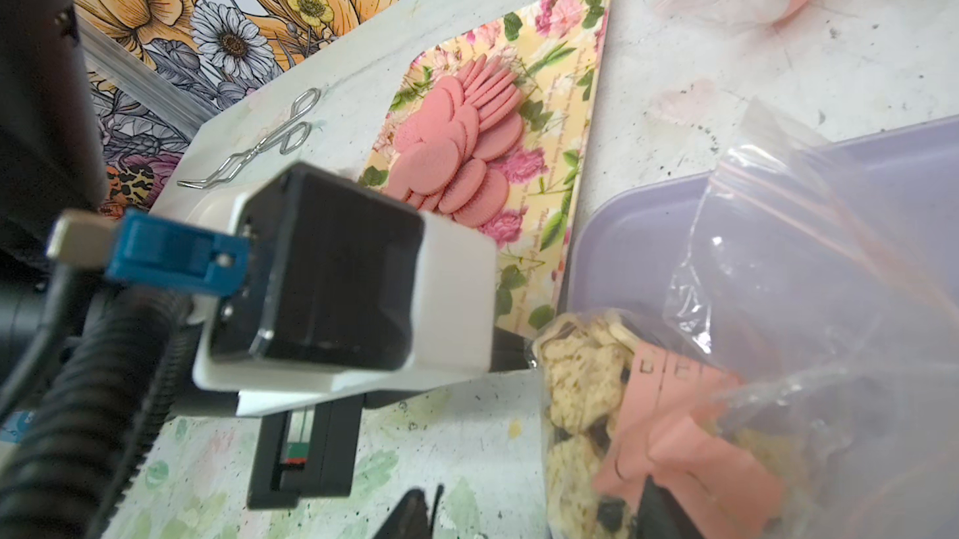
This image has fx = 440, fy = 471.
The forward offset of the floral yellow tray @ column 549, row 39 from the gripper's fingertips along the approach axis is 0.332 m.
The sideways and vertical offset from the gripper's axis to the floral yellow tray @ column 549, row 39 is 0.008 m to the right and 0.072 m up.
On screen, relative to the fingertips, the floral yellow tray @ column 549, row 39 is higher.
